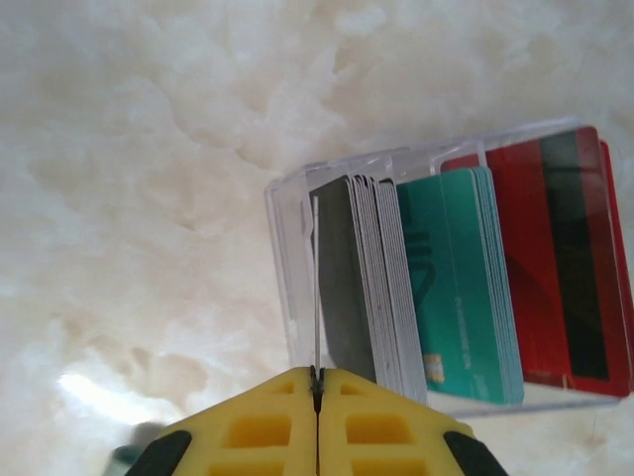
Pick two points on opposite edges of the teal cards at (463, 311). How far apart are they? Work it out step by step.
Physical size ≈ 8.5 cm
Edges: (442, 173), (478, 400)
Size in pixels = √((478 - 442)² + (400 - 173)²) = 230 px
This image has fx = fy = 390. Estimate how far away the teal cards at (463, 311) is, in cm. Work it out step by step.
Depth = focal length · physical size / size in pixels = 390 · 8.5 / 230 = 14.4 cm
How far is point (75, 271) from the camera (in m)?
0.192
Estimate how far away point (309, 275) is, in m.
0.192
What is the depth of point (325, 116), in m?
0.196
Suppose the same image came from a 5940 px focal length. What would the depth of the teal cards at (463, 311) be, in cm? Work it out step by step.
Depth = focal length · physical size / size in pixels = 5940 · 8.5 / 230 = 219.5 cm
